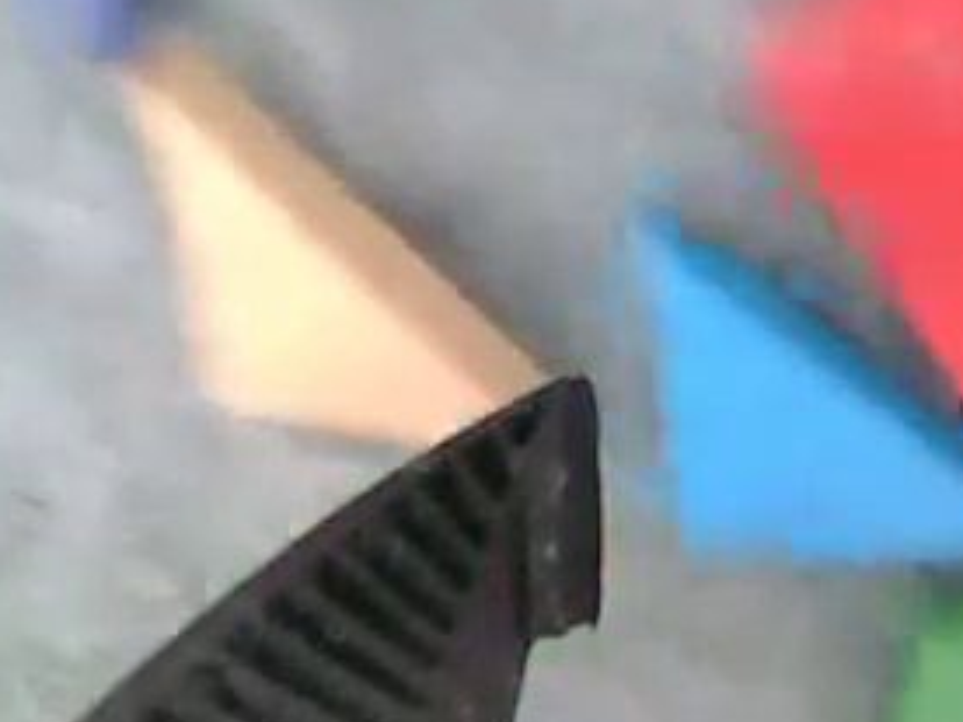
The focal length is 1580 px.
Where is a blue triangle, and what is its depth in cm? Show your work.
Location: (807, 458)
Edge pixels: (723, 552), (867, 359)
Apparent size = sqrt((867 - 723)^2 + (552 - 359)^2) = 241 px
True size: about 2.3 cm
Distance from the camera = focal length * true size / apparent size = 1580 * 2.3 / 241 = 15.1 cm
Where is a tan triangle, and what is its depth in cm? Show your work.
Location: (319, 326)
Edge pixels: (201, 367), (357, 203)
Apparent size = sqrt((357 - 201)^2 + (367 - 203)^2) = 226 px
True size: about 2.0 cm
Distance from the camera = focal length * true size / apparent size = 1580 * 2.0 / 226 = 14.0 cm
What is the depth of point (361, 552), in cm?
10.4
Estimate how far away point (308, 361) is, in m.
0.141
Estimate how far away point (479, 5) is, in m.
0.136
